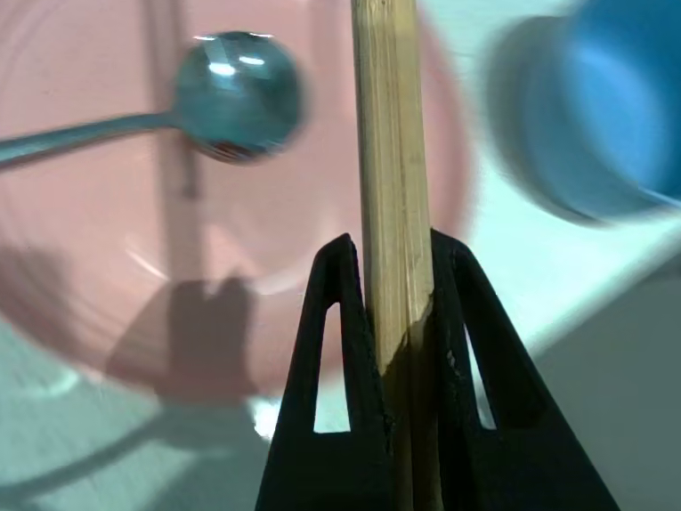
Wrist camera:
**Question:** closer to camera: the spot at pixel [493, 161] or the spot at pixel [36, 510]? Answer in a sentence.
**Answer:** Checking the spot at pixel [493, 161] against the spot at pixel [36, 510], the one with less depth is the spot at pixel [36, 510].

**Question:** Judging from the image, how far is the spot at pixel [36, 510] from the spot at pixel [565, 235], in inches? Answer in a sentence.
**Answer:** The estimated distance from the spot at pixel [565, 235] to the spot at pixel [36, 510] is 10.4 in.

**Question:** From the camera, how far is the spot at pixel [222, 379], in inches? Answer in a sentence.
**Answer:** The estimated depth of the spot at pixel [222, 379] from the camera is 8.2 in.

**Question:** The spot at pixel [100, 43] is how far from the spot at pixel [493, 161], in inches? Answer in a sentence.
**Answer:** The Euclidean distance from the spot at pixel [493, 161] to the spot at pixel [100, 43] measures 7.4 in.

